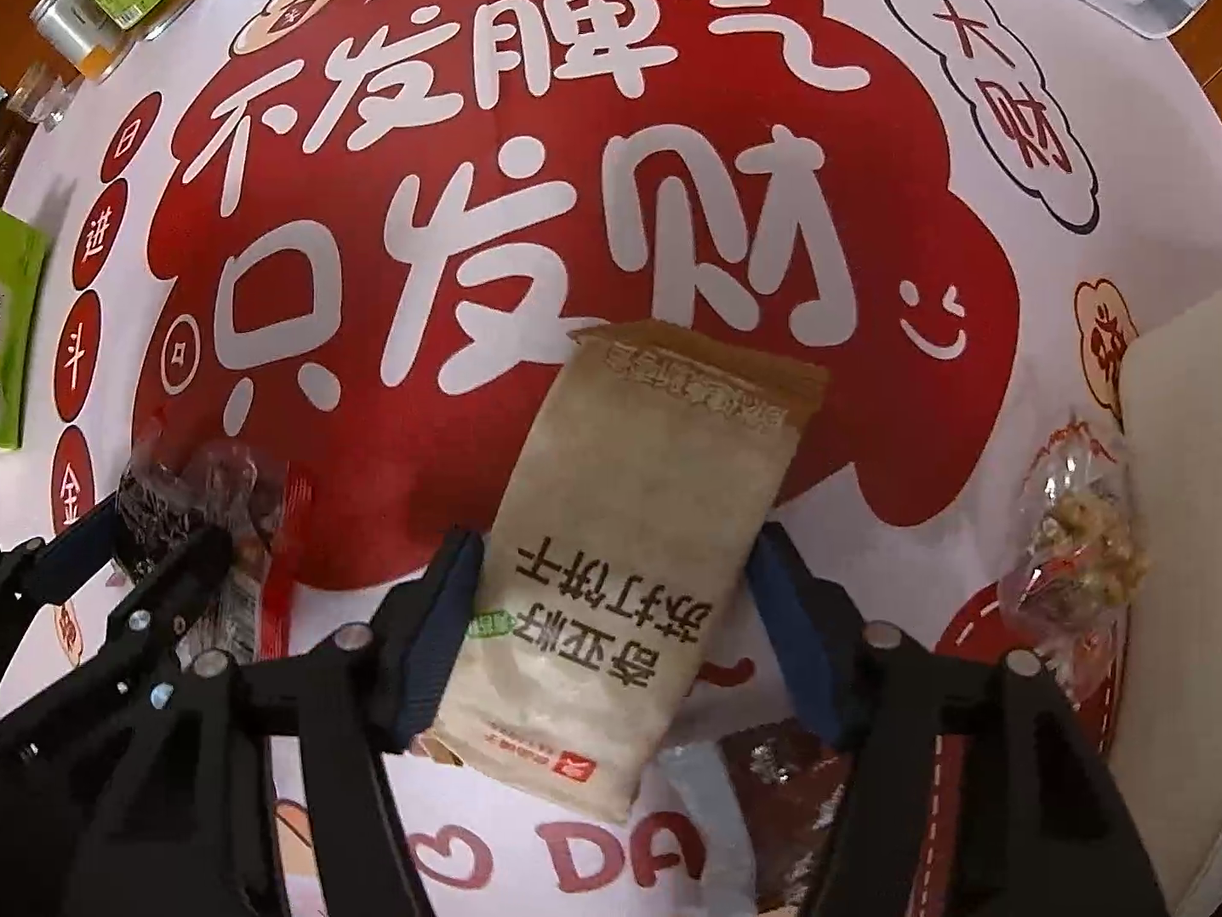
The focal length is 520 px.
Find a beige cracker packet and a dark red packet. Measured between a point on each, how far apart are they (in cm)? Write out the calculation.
Beige cracker packet: pixel (657, 458), depth ≈ 11.5 cm
Dark red packet: pixel (785, 773), depth ≈ 9.9 cm
Offset across the image ≈ 8.5 cm
Depth offset = 11.5 - 9.9 = 1.6 cm
Total distance = √(offset across the image² + depth offset²) = √(8.5² + 1.6²) = 8.6 cm
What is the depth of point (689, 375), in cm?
11.8
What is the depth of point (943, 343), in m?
0.132
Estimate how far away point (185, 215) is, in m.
0.153
